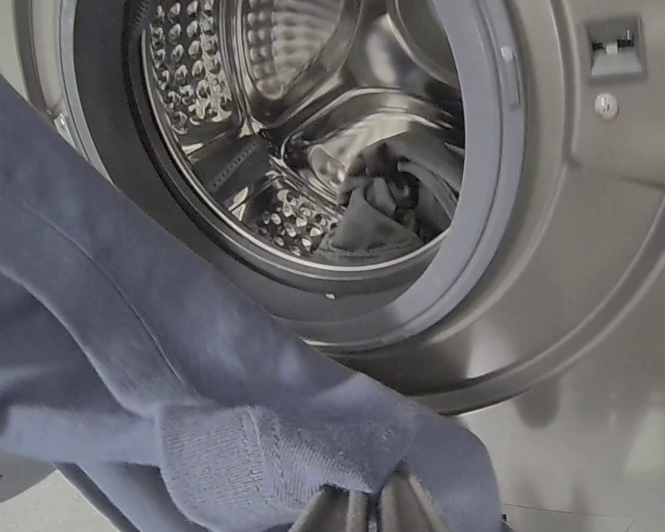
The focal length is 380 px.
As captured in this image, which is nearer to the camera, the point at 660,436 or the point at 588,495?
the point at 660,436

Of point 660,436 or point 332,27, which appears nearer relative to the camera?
point 660,436

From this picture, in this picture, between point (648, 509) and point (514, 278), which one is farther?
point (648, 509)

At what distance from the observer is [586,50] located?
0.102 m

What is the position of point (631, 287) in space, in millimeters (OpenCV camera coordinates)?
(130, 10, 136)

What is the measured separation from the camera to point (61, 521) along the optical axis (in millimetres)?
544

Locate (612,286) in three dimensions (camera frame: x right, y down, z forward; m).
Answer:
(0.123, 0.010, 0.142)

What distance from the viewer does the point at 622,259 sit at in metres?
0.133

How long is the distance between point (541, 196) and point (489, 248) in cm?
3.4

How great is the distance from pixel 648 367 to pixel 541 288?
0.075m

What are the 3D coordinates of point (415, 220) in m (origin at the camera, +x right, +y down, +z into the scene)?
(0.071, -0.039, 0.317)

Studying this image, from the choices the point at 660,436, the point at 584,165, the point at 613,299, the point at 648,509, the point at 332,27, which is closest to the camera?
the point at 584,165

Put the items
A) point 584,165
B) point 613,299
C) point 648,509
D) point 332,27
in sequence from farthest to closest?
point 332,27
point 648,509
point 613,299
point 584,165

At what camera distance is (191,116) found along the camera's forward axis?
0.470 m

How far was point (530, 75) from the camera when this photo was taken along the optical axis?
0.380 ft

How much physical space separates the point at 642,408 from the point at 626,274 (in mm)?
98

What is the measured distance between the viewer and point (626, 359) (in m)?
0.156

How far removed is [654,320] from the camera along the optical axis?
137 millimetres

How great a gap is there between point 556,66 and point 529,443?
236 millimetres

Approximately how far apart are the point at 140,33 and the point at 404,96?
29.3cm

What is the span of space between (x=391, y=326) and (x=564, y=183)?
13.0cm

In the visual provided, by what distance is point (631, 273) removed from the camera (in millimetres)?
134

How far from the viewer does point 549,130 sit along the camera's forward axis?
12.3 cm
